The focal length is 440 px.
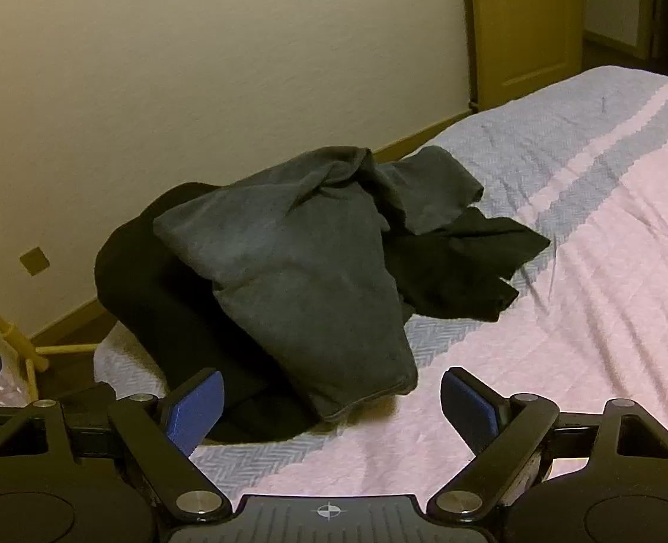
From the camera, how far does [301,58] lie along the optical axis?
1.463 metres

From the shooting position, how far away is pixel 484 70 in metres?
1.798

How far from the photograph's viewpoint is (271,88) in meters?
1.480

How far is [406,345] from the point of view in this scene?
0.474m

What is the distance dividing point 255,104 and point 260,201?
117.3 centimetres

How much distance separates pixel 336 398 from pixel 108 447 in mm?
396

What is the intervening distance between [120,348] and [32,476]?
0.634m

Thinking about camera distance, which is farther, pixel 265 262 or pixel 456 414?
pixel 265 262

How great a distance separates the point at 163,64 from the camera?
4.100 feet

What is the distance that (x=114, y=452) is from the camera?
7.8cm

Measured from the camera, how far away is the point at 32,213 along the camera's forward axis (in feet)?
4.197

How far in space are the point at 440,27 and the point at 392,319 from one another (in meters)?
1.640

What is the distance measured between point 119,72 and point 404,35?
110.0cm

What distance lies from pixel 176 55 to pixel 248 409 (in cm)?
123.3

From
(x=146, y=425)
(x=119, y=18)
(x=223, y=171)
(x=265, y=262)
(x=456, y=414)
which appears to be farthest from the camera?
(x=223, y=171)

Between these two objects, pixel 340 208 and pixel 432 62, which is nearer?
pixel 340 208

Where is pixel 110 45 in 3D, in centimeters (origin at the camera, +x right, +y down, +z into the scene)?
(-70.1, -71.1, 112.5)

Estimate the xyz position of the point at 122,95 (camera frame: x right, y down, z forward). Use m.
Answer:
(-0.691, -0.575, 1.241)

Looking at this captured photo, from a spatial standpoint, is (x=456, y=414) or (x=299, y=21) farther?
(x=299, y=21)

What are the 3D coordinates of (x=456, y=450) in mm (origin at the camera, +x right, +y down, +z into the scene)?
(133, 192, 434)

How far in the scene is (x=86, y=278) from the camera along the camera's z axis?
1528 mm

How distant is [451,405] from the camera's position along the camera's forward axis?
0.117 meters

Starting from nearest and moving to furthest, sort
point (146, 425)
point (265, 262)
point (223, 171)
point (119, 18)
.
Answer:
1. point (146, 425)
2. point (265, 262)
3. point (119, 18)
4. point (223, 171)
